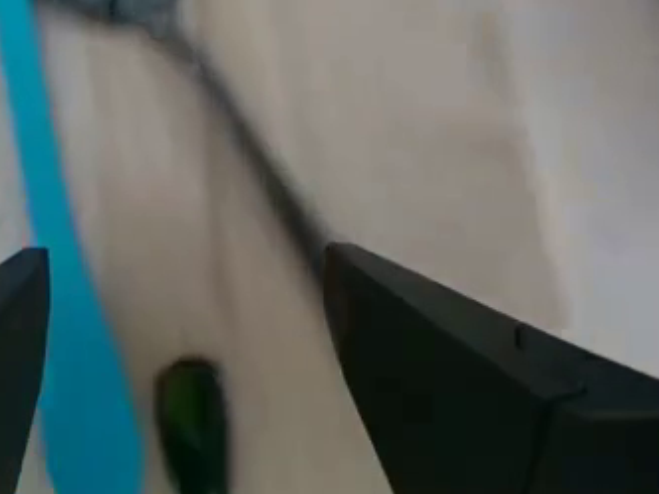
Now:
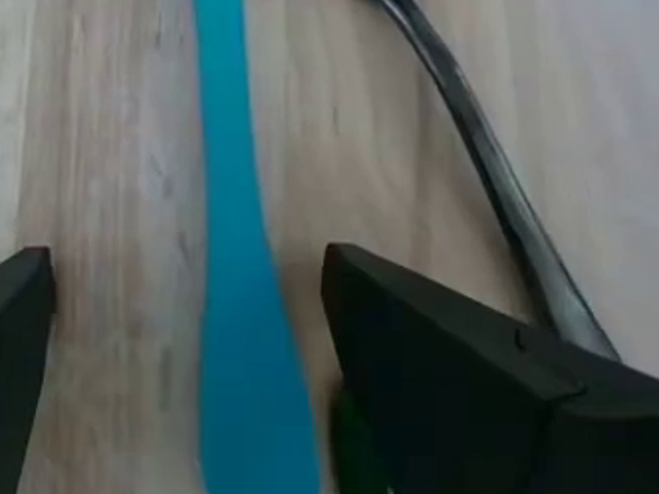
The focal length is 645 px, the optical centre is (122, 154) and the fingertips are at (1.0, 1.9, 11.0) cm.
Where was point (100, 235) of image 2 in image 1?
out of view
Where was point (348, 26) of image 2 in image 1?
[141, 68]
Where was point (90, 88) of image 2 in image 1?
out of view
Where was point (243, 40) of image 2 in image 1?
[49, 90]
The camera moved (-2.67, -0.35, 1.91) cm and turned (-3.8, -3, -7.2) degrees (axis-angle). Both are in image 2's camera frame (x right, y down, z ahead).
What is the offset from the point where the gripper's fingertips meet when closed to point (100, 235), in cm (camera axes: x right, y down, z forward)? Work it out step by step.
In image 1: out of view, so can't triangulate
Depth by eye ≈ 11.0 cm
Right of the camera = (x − centre x) × depth ÷ focal length = (100 − 122) × 11.0 ÷ 645 = -0.4 cm
Down from the camera = (y − centre y) × depth ÷ focal length = (235 − 154) × 11.0 ÷ 645 = 1.4 cm
Offset = (right, down, depth) − fingertips = (-0.4, 1.4, 11.0) − (1.0, 1.9, 11.0) = (-1.4, -0.5, 0.0) cm
Would the fingertips close on that exact spot? yes
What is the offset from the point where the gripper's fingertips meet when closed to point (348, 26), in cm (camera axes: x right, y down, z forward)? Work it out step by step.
In image 1: (141, 68)
Lens distortion: small
Without the rotation = (141, 68) rotated by (3.8, 3, 7.2) degrees = (189, 29)
Parallax in x = 189 − 348 = -159 px
Pixels from centre = 189 − 122 = 67 px
Depth = (focal length × move right − pixels from centre × move ahead) ÷ parallax = (645 × (-2.67) − 67 × 1.91) ÷ (-159) = (-1722.15 − 127.97) ÷ (-159) = -1850.12 ÷ (-159) = 11.6 cm
Right of the camera = (x − centre x) × depth ÷ focal length = (348 − 122) × 11.6 ÷ 645 = 4.1 cm
Down from the camera = (y − centre y) × depth ÷ focal length = (26 − 154) × 11.6 ÷ 645 = -2.3 cm
Offset = (right, down, depth) − fingertips = (4.1, -2.3, 11.6) − (1.0, 1.9, 11.0) = (3.1, -4.2, 0.6) cm
Would the fingertips close on that exact spot? no
